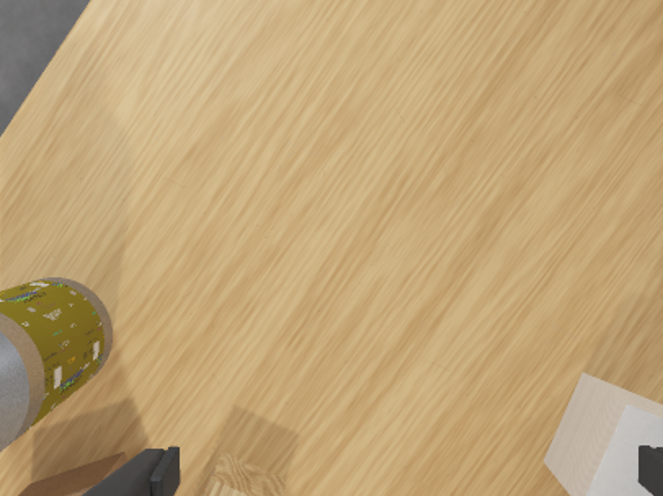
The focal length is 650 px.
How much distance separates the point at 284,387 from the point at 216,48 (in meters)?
0.203

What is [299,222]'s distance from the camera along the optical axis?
0.380m

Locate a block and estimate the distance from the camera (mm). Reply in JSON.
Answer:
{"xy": [609, 456], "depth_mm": 333}

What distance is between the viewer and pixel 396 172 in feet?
1.238

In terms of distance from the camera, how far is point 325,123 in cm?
37.5

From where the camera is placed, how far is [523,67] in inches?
14.67

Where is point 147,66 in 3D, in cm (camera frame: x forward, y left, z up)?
(37.1, 10.6, 10.5)

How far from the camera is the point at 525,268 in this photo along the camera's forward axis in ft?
1.257

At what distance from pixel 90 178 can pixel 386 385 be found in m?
0.213

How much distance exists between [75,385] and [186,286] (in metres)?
0.081

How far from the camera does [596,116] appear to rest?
0.376 m

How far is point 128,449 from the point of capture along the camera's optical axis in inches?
15.40

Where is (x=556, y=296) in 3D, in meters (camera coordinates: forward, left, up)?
(0.385, -0.132, -0.028)

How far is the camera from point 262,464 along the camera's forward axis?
0.393m
